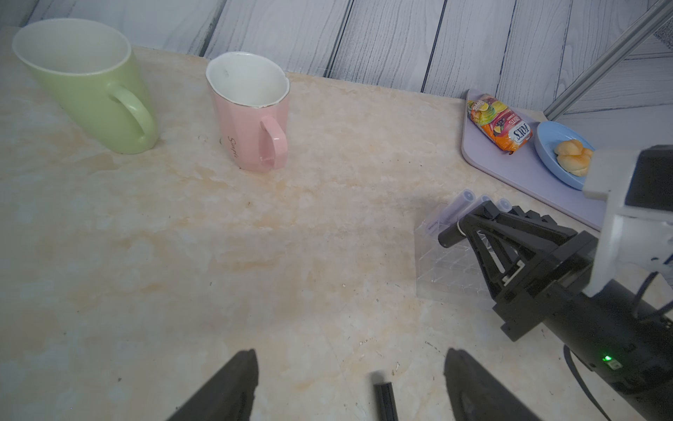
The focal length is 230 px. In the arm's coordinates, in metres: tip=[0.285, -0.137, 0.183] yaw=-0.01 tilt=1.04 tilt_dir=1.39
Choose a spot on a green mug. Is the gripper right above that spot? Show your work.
Green mug: at (78, 56)
Where the gripper would land: (296, 367)
Gap right in the picture ≈ -0.244 m
Gap up in the picture ≈ 0.241 m
Picture right, in the arm's axes = (cos(yaw), sin(yaw)) = (cos(-0.01), sin(-0.01)) = (1.000, -0.010)
Picture up, in the arm's axes = (-sin(yaw), cos(yaw)) = (0.010, 1.000)
Move = gap right · picture right + gap up · picture up = -0.244 · (1.000, -0.010) + 0.241 · (0.010, 1.000) = (-0.242, 0.243) m
Goal = tip + move = (0.285, -0.137) + (-0.242, 0.243) = (0.043, 0.106) m
Length of the move = √((-0.242)² + 0.243²) = 0.343 m
Lined up (within 0.02 m)? 0.343 ≥ 0.02, so no
